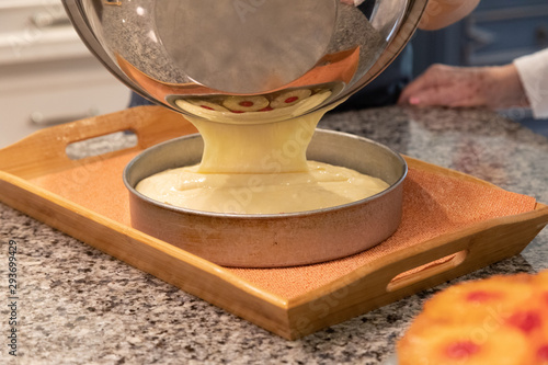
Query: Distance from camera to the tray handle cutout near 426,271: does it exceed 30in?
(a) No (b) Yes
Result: (b)
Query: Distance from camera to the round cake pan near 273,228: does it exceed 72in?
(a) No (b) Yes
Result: (a)
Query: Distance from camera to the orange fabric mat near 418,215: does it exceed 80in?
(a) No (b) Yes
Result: (a)
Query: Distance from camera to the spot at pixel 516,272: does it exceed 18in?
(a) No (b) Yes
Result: (b)
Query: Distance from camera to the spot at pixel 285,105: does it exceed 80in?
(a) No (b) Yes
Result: (a)
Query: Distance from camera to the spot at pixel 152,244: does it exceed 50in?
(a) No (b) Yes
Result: (a)
